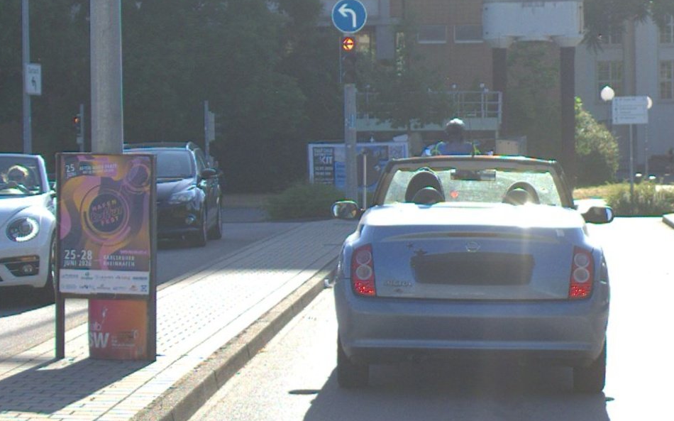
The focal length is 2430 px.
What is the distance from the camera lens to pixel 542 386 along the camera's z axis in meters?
15.0

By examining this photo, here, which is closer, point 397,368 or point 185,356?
point 397,368

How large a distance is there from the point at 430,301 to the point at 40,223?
9.04 m

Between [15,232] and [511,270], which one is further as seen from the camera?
[15,232]

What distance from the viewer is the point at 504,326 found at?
13.8 meters

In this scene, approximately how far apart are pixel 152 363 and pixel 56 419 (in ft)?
9.40

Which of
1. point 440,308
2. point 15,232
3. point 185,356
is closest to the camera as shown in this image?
point 440,308

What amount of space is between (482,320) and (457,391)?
865mm

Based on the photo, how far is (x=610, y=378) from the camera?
14.2 metres

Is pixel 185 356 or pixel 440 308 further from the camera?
pixel 185 356

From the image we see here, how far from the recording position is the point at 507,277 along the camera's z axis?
1404 centimetres

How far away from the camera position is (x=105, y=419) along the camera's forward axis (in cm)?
1186

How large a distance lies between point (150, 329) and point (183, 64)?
2544 inches

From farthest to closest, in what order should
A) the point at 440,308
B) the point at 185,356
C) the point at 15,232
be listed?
1. the point at 15,232
2. the point at 185,356
3. the point at 440,308

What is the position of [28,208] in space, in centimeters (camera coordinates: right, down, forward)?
(-287, -2, 2264)

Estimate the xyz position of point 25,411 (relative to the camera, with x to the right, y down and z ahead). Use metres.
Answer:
(-1.55, 0.99, 12.18)

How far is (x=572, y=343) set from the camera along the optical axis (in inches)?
545

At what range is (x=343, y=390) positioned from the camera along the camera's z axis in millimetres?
14602

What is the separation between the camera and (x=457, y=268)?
13973 mm

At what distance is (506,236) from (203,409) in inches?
88.7

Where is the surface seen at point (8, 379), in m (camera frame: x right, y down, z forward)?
(-1.85, 0.95, 13.76)

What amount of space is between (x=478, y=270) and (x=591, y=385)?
4.97 ft

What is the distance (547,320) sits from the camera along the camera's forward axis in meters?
13.8
